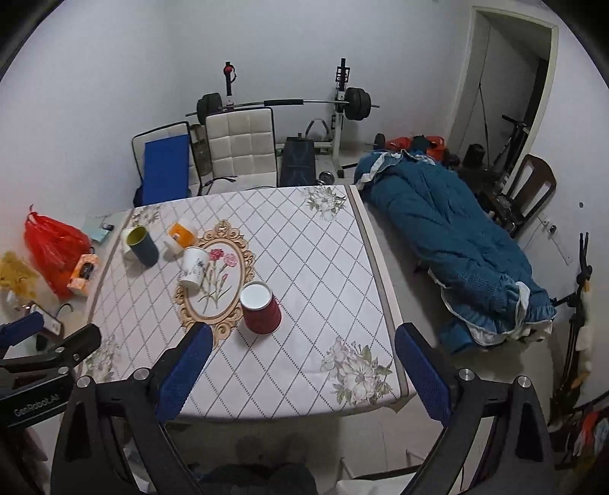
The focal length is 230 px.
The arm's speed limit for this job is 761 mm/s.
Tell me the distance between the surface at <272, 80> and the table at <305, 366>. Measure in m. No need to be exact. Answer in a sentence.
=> A straight line from the surface at <272, 80> to the table at <305, 366> would be 2.15m long.
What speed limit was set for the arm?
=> The arm's speed limit is 761 mm/s.
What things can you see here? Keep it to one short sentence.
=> I can see a cloth-covered table, cups, a red container, chairs, a barbell, a blue cover, plastic bags and gripper arms.
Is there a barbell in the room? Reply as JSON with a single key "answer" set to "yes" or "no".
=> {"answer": "yes"}
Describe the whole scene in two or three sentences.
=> A table with a patterned, flowered cloth stands in a white-walled room, with a few cups and a red container with a pale lid on it. Behind it are pale padded chairs and a barbell on a rack, and to the right something is draped in a blue cover near a doorway. Dark gripper arms with blue pads reach in from the bottom of the view.
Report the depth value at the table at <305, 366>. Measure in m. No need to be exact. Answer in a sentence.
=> By my estimate, the table at <305, 366> is 0.48m from the camera.
